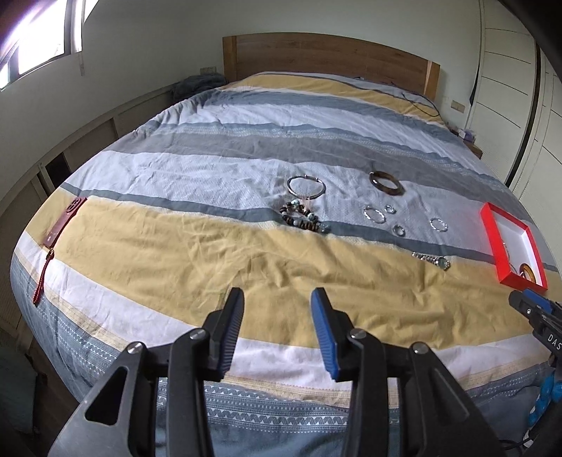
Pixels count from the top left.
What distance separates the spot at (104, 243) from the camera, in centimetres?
27.4 centimetres or so.
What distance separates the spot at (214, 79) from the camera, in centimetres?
143.5 centimetres or so.
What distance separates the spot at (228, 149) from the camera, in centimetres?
49.5 centimetres or so.
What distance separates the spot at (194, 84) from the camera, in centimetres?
136.6 centimetres or so.
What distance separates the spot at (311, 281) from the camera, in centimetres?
24.6 centimetres or so.
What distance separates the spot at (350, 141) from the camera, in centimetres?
53.1 centimetres or so.
